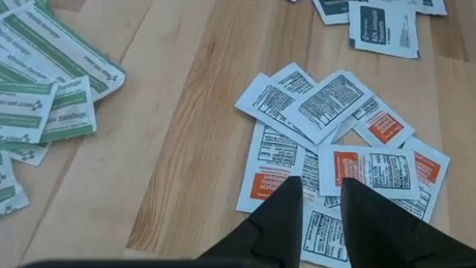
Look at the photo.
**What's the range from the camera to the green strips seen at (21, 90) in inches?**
7 in

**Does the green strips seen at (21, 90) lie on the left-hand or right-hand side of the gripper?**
left

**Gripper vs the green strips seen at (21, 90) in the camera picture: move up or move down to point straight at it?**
up

